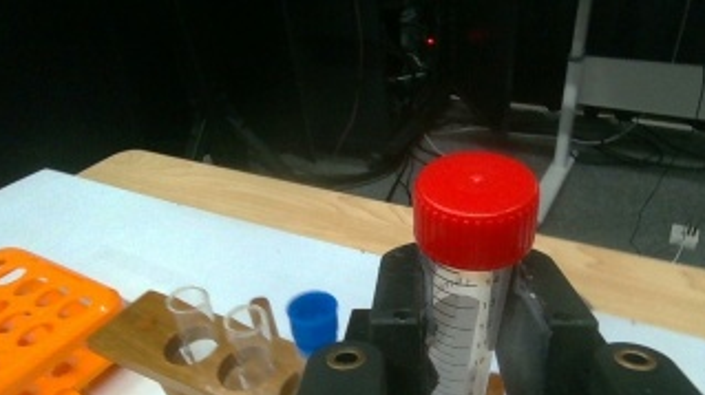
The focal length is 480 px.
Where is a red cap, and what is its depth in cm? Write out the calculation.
Position in the image: (476, 204)
Edges: (414, 211), (535, 211)
Size in the image = 535 - 414 = 121 px
Real size ≈ 2.0 cm
Depth = focal length × real size / size in the image = 480 × 2.0 / 121 = 7.9 cm
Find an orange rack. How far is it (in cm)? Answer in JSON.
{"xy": [27, 307], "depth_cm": 27.6}
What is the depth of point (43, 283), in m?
0.300
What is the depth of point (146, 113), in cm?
138.8
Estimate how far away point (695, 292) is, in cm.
35.7
